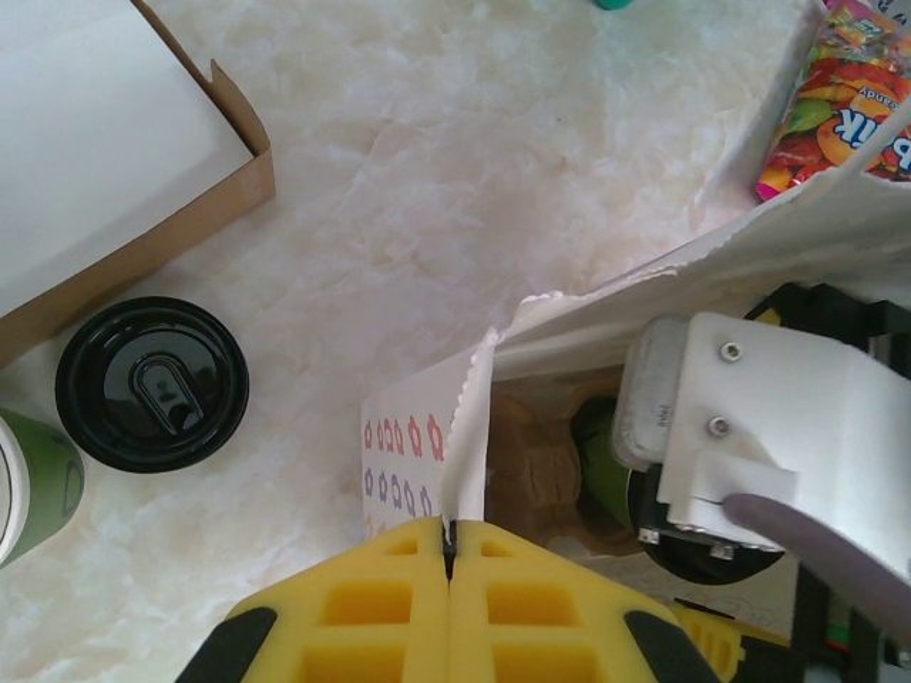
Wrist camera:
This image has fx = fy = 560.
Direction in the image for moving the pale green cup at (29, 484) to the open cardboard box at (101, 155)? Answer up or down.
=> up
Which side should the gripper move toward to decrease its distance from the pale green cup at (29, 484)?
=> left
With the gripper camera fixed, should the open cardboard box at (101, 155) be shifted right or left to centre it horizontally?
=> right
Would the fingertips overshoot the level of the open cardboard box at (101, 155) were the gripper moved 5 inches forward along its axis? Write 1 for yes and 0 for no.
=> 0
